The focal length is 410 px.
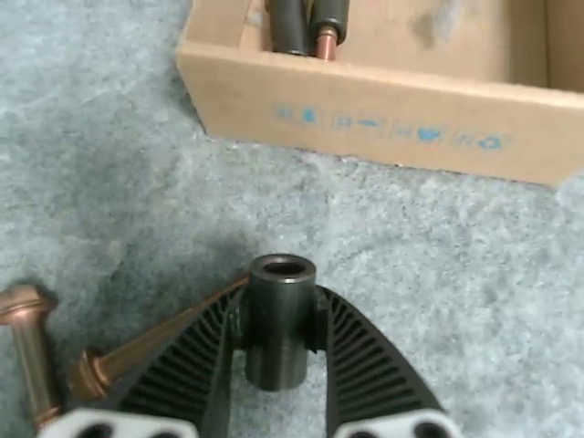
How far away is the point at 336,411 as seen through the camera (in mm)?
78

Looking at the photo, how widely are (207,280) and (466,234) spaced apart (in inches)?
4.06

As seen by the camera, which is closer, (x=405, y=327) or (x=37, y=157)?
(x=405, y=327)

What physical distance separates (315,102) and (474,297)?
9.3cm

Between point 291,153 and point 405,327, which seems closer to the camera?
point 405,327

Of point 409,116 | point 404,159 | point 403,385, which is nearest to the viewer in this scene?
point 403,385

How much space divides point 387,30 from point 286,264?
139 mm

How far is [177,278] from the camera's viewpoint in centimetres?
15.8

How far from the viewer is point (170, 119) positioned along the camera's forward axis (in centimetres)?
18.5

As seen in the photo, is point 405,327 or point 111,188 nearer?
point 405,327

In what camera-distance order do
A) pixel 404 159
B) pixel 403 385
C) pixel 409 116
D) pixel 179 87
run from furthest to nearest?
pixel 179 87
pixel 404 159
pixel 409 116
pixel 403 385

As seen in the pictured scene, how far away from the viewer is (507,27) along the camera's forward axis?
0.202 m

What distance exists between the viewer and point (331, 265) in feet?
0.524

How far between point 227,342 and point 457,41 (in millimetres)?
178

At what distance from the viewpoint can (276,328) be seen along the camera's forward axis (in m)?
0.113

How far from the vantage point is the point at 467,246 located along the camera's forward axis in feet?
0.529

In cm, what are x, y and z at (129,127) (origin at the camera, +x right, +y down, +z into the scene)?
(-7.7, -4.1, 18.4)

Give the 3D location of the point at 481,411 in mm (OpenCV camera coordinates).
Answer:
(61, 66, 141)

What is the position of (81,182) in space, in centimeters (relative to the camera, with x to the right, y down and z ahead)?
(-9.3, -1.5, 17.4)

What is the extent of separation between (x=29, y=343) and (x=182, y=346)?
0.274 feet

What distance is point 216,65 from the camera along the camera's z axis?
13.7 centimetres

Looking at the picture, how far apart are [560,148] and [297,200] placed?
0.320ft

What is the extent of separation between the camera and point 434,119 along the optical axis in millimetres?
142
